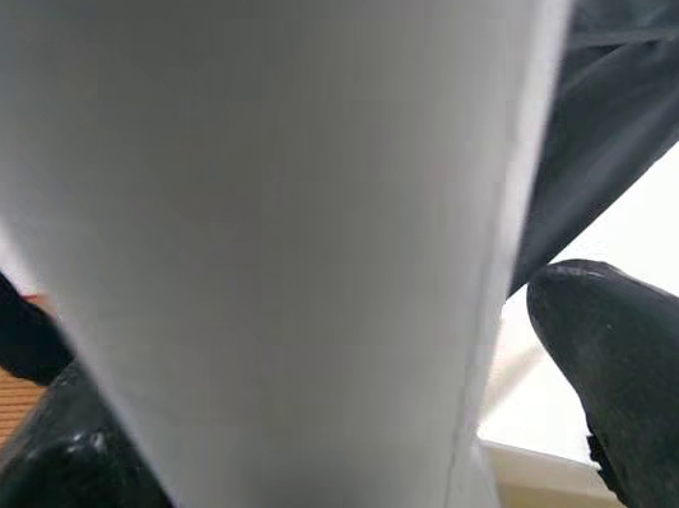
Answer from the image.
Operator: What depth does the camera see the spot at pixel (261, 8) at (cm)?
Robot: 4.5cm
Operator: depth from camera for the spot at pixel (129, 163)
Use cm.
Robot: 4.9cm
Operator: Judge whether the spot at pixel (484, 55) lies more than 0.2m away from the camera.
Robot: no
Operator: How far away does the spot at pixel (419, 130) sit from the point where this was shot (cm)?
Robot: 5.7cm
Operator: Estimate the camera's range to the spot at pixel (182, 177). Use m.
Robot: 0.048m
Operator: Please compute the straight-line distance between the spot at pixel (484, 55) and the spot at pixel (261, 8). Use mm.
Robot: 54mm
